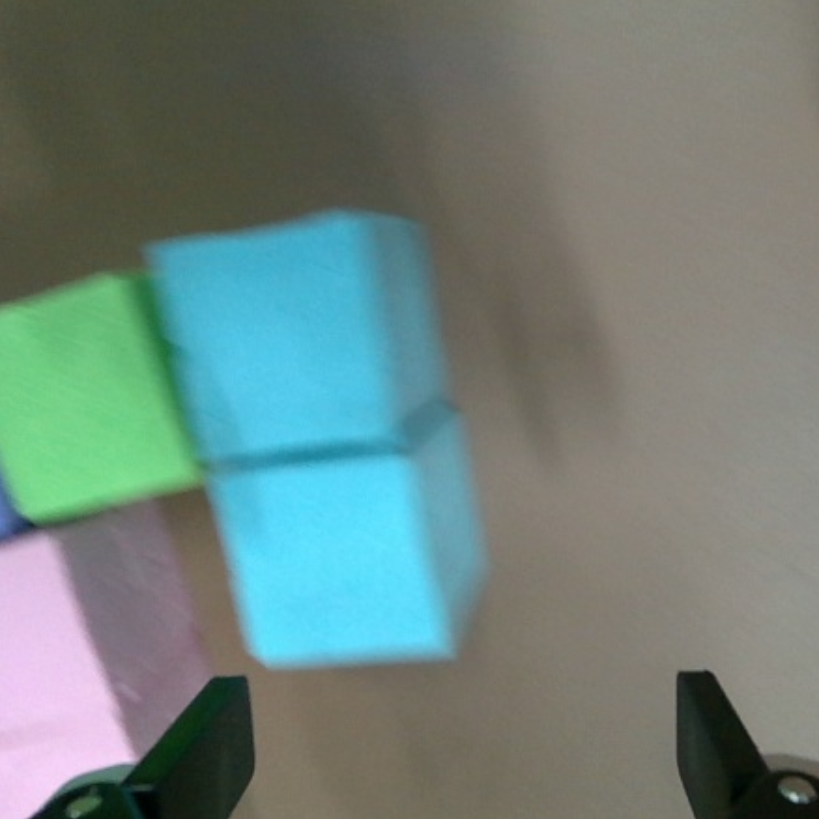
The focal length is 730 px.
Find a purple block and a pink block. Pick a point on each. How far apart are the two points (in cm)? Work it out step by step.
Purple block: pixel (4, 625), depth: about 21.9 cm
Pink block: pixel (14, 668), depth: about 22.2 cm
Gap across the image: about 1.4 cm
Depth gap = 22.2 - 21.9 = 0.3 cm
Straight-line distance = sqrt(gap across the image^2 + depth gap^2) = sqrt(1.4^2 + 0.3^2) = 1.4 cm
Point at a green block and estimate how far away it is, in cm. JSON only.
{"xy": [71, 416], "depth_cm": 20.3}
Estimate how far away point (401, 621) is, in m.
0.206
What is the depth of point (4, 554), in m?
0.215
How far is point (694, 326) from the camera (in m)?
0.239
